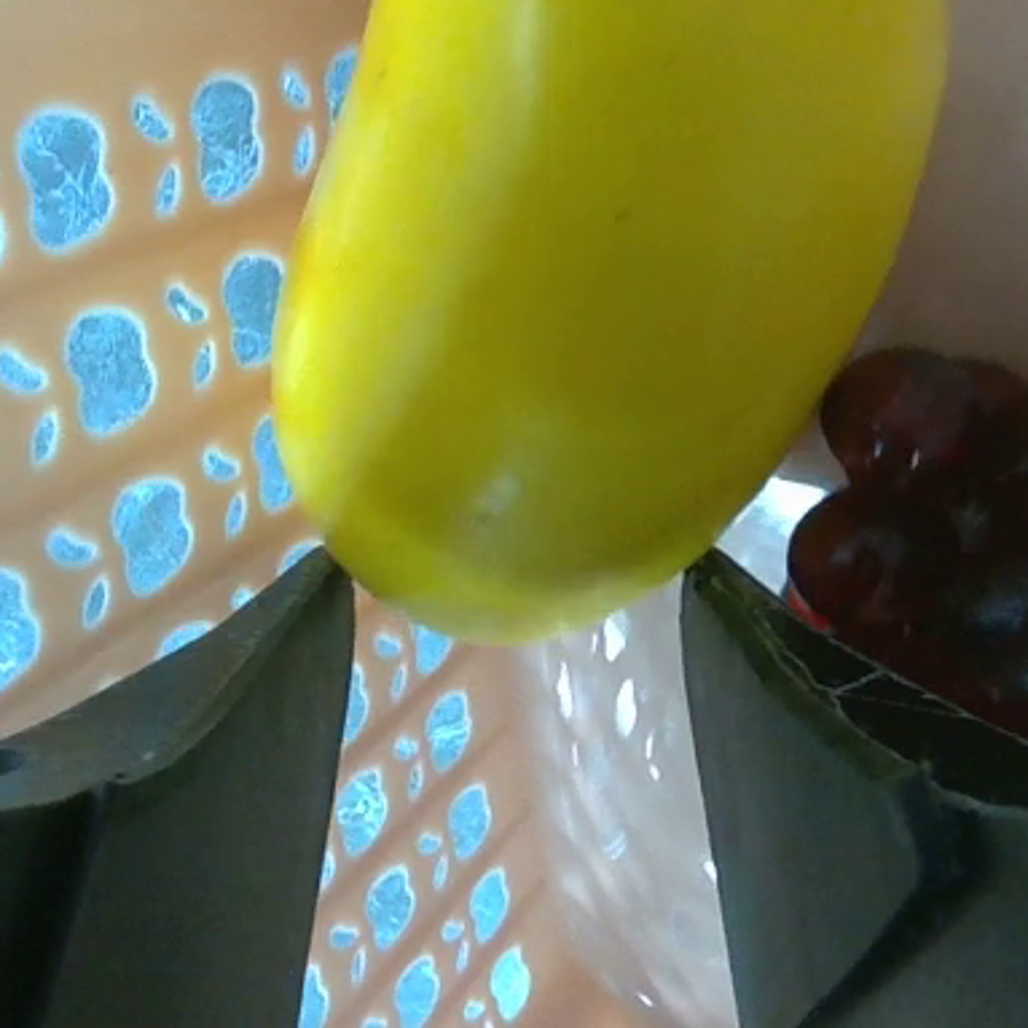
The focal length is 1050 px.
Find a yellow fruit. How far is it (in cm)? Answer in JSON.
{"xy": [615, 189], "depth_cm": 10.2}
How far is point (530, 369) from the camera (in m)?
0.109
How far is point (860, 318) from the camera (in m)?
0.127
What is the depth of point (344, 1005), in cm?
18.0
